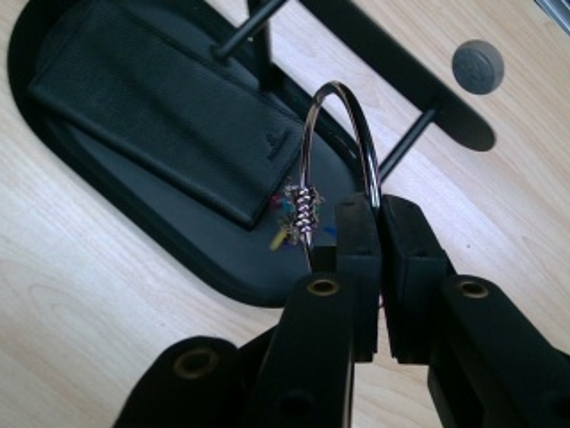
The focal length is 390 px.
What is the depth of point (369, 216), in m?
0.100
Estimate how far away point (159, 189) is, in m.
0.303
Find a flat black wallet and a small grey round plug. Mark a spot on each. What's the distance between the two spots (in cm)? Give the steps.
Flat black wallet: at (157, 107), depth ≈ 30.4 cm
Small grey round plug: at (478, 65), depth ≈ 34.3 cm
Offset across the image ≈ 27.1 cm
Depth offset = 34.3 - 30.4 = 3.9 cm
Straight-line distance = sqrt(offset across the image^2 + depth offset^2) = sqrt(27.1^2 + 3.9^2) = 27.4 cm
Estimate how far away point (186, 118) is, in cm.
30.6
